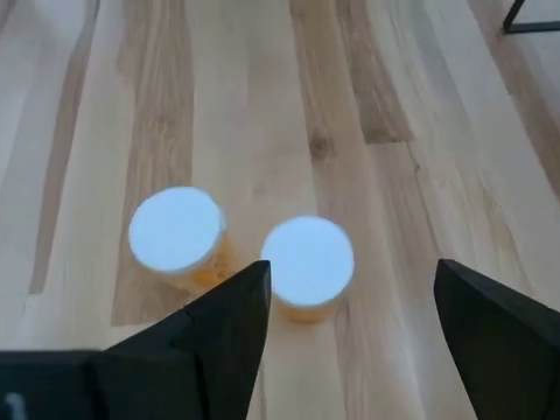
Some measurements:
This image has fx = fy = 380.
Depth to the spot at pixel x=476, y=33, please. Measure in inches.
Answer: From the viewpoint of this photo, the spot at pixel x=476, y=33 is 13.4 in away.
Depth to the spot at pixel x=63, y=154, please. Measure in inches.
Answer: From the viewpoint of this photo, the spot at pixel x=63, y=154 is 12.0 in away.
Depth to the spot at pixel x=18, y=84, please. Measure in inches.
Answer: From the viewpoint of this photo, the spot at pixel x=18, y=84 is 13.5 in away.
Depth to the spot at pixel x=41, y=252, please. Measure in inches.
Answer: From the viewpoint of this photo, the spot at pixel x=41, y=252 is 10.5 in away.
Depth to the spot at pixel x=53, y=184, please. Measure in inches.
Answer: From the viewpoint of this photo, the spot at pixel x=53, y=184 is 11.5 in away.
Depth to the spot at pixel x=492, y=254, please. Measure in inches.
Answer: From the viewpoint of this photo, the spot at pixel x=492, y=254 is 9.5 in away.
